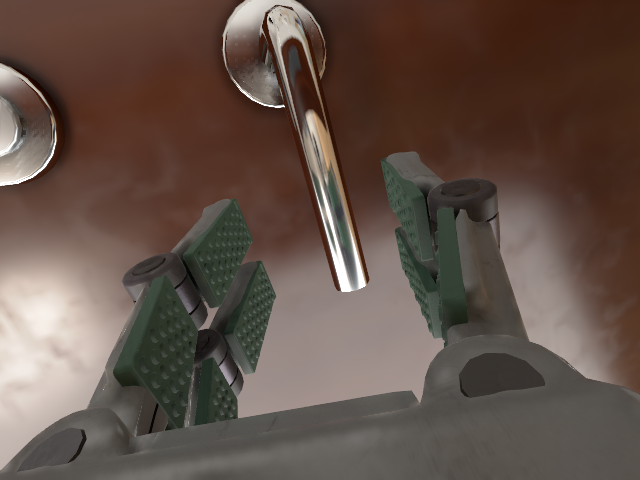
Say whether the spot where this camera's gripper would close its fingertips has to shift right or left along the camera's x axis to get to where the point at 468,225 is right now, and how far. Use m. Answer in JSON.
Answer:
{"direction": "right", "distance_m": 0.029}

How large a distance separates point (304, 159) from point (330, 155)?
11 millimetres

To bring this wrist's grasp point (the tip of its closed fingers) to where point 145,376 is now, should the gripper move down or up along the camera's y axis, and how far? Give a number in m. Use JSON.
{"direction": "down", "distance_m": 0.020}

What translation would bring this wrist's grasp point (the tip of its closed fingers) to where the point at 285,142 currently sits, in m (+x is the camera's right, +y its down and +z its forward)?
(-0.021, -0.062, 0.070)

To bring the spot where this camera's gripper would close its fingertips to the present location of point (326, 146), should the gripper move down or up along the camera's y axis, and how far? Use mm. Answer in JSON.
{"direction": "up", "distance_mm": 45}

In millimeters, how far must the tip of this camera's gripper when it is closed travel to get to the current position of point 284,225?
86

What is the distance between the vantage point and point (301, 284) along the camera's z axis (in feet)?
0.728

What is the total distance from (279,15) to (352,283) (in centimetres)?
11.7

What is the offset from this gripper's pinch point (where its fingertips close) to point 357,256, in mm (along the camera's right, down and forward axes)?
(17, 3, 31)

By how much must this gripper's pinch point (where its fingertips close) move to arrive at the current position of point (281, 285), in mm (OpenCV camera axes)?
(-26, 25, 90)

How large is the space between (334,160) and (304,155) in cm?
1.3

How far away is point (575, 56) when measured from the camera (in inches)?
8.69

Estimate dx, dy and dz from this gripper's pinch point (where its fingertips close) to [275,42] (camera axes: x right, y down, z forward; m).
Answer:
(-0.019, -0.083, 0.005)

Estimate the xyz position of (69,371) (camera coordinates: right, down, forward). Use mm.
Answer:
(-153, 80, 206)

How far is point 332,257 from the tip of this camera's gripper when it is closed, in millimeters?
32

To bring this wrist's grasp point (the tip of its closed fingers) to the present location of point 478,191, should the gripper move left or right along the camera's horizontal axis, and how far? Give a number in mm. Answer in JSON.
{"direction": "right", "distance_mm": 36}

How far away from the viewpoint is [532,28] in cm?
21.1

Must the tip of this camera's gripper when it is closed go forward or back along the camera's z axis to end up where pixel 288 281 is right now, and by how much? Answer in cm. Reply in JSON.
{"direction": "forward", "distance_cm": 9.1}

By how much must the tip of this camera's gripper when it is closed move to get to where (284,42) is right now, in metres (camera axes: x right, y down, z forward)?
(-0.015, -0.082, 0.003)

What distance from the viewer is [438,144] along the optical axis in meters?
0.217
